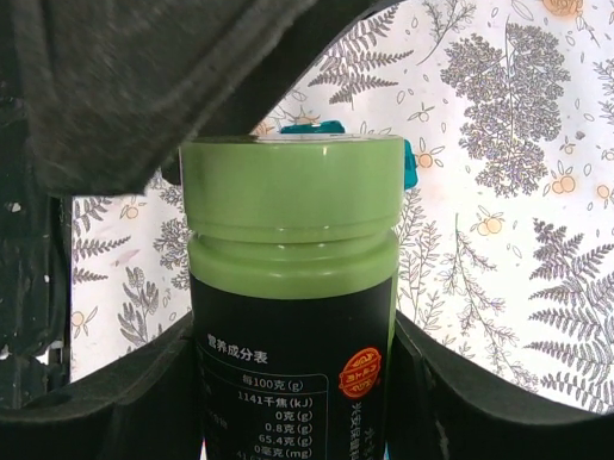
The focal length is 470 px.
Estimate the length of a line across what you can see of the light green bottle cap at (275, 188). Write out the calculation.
True size ≈ 4.6 cm
Edge pixels: (184, 188), (403, 188)
Apparent size = 403 - 184 = 219 px
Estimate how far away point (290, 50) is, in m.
0.132
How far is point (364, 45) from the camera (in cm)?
32.4
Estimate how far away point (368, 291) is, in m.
0.096
